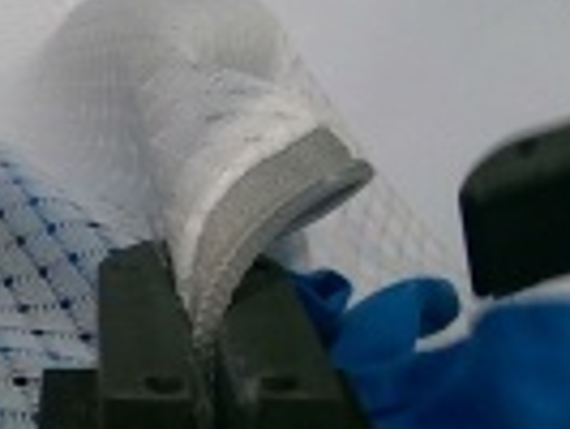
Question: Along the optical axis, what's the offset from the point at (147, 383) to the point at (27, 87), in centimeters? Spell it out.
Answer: twenty centimetres

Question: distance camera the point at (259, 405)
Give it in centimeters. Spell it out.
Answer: eight centimetres

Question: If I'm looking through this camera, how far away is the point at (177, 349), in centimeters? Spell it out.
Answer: eight centimetres

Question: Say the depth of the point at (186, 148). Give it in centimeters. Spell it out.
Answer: twelve centimetres

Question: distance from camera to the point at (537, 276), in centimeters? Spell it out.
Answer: fifteen centimetres

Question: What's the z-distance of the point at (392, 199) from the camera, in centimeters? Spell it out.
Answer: twenty-nine centimetres

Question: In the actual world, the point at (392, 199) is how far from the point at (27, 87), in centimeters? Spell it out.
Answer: eleven centimetres

